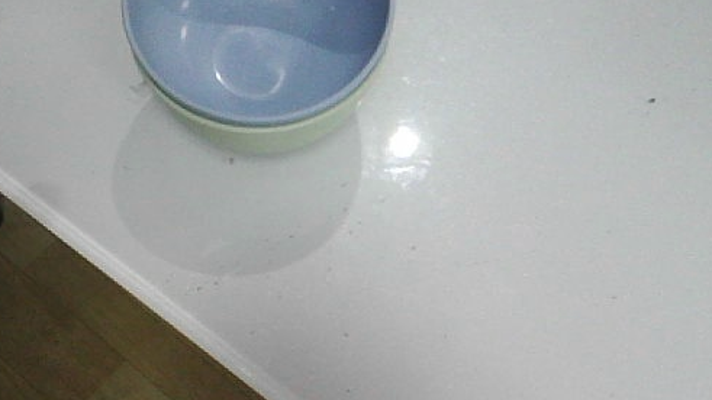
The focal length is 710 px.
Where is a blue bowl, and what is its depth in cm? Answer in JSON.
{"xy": [254, 28], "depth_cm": 42.9}
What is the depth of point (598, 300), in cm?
37.0
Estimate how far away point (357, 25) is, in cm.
38.8
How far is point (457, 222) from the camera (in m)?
0.390
